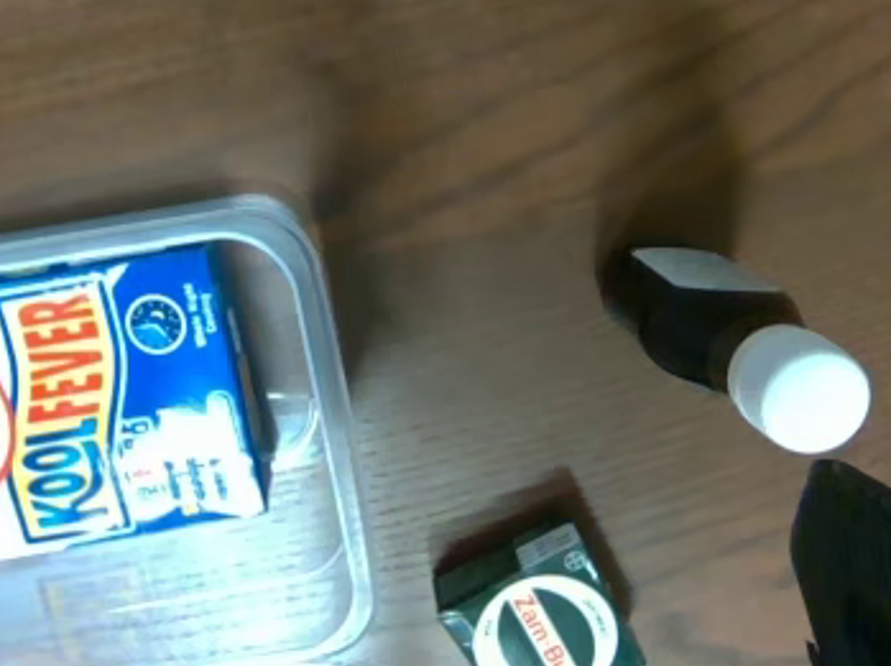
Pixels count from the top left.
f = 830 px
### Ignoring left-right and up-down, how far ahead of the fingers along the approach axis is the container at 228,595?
17.8 centimeters

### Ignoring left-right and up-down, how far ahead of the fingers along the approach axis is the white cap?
10.8 centimeters

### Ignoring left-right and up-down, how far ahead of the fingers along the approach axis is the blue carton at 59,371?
17.2 centimeters

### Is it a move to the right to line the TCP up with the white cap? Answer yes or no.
Yes

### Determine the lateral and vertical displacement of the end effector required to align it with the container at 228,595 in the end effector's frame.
Left by 6.6 centimeters, down by 21.8 centimeters

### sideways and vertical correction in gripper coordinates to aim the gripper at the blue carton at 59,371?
Left by 11.6 centimeters, down by 10.0 centimeters

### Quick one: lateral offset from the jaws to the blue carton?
Left by 11.6 centimeters

